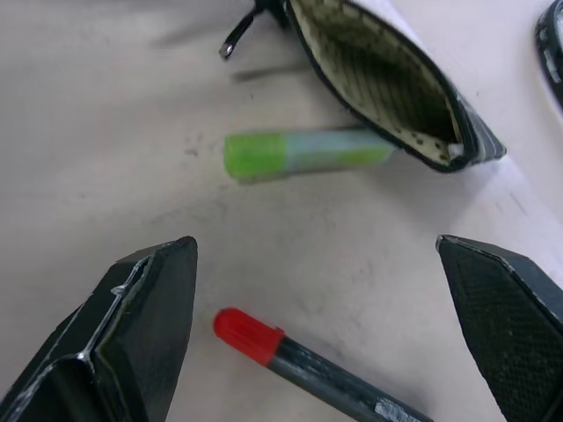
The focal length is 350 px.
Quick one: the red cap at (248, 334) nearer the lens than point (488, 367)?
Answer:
no
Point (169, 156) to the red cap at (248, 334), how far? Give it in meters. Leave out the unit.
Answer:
0.099
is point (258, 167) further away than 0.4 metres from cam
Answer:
no
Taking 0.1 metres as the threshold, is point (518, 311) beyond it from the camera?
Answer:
no
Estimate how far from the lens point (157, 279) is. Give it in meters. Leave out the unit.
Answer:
0.071
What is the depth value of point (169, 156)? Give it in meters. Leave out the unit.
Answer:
0.181
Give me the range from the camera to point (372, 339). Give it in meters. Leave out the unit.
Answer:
0.162
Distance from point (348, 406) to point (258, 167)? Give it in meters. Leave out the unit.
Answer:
0.118
